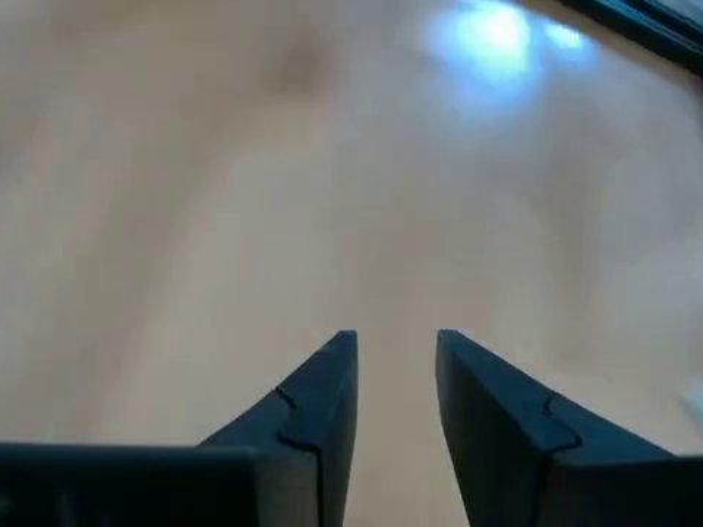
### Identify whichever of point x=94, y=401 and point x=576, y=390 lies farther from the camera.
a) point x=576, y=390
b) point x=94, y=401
a

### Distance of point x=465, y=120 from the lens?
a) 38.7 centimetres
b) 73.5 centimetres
a

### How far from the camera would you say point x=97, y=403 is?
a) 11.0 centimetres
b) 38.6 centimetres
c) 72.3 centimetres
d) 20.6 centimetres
d

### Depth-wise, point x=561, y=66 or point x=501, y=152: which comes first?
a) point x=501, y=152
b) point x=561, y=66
a

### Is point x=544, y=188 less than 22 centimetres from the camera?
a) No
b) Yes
a

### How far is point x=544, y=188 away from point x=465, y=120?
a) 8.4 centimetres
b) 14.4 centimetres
a

